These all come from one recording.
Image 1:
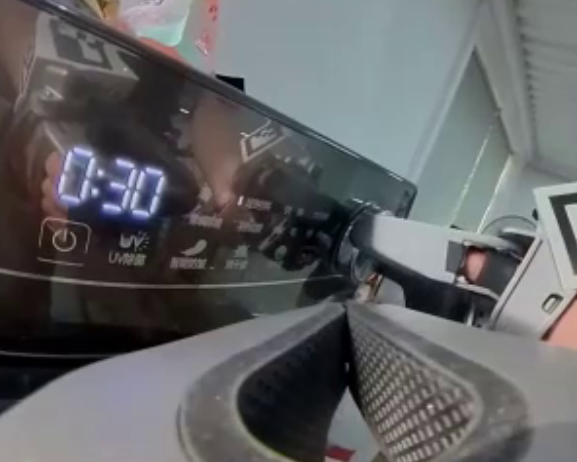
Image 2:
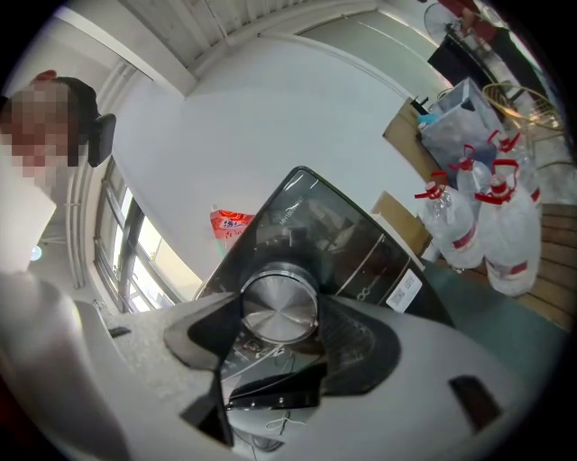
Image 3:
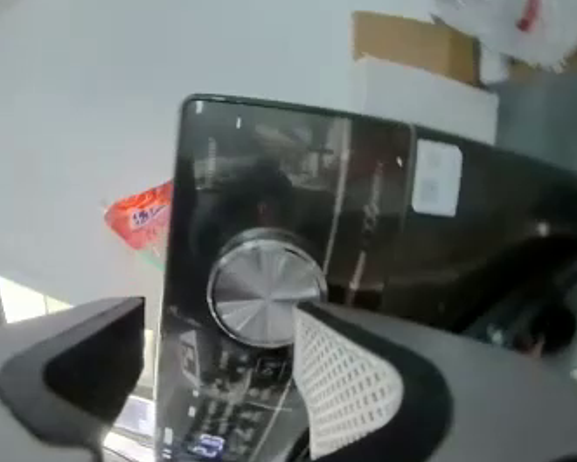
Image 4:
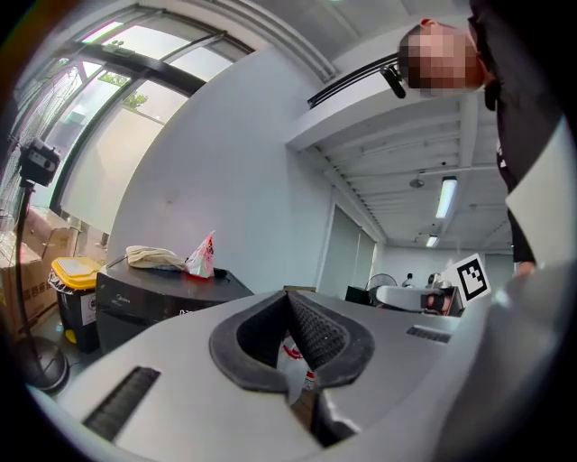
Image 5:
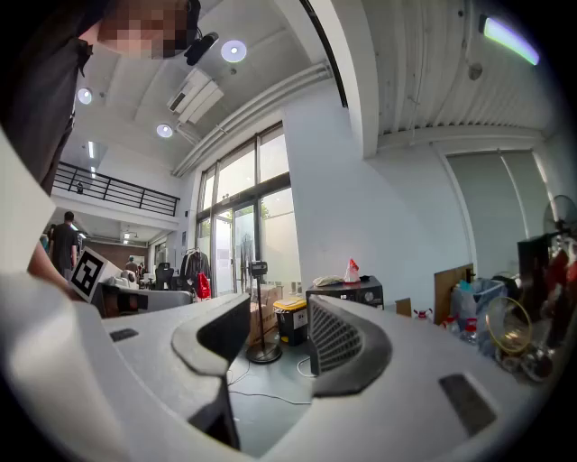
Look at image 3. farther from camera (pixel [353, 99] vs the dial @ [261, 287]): Pixel [353, 99]
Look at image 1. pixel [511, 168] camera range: 409.3 cm
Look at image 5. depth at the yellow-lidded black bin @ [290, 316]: 147.1 cm
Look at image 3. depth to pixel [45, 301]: 130.6 cm
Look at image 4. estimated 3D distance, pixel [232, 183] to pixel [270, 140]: 72.1 cm
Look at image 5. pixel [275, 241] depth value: 255.1 cm
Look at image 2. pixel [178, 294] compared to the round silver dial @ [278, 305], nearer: The round silver dial @ [278, 305]
